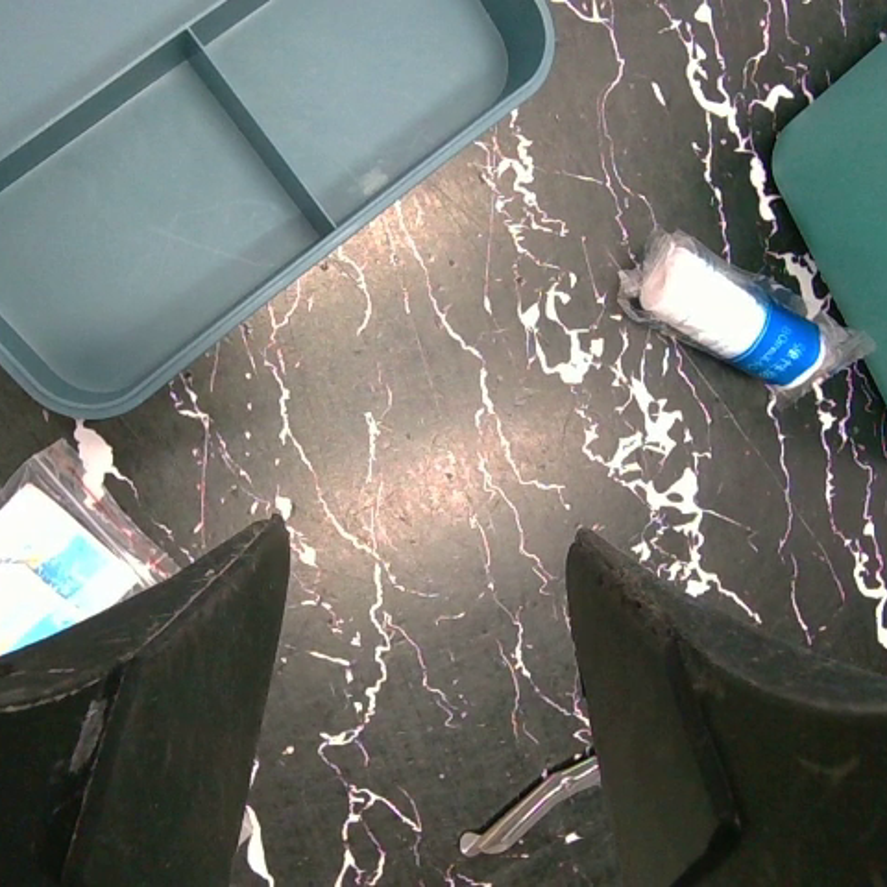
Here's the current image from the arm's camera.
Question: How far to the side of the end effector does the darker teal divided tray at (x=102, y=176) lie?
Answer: left 108 mm

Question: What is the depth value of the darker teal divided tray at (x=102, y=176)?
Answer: 237 mm

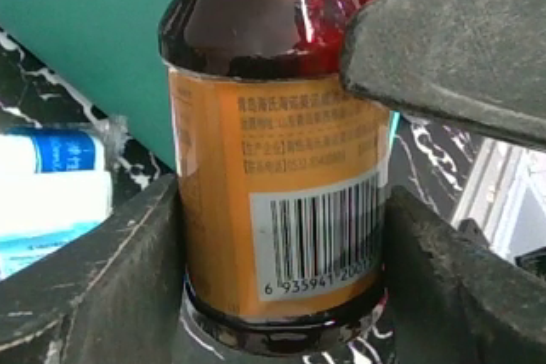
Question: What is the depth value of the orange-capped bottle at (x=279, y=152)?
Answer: 111 mm

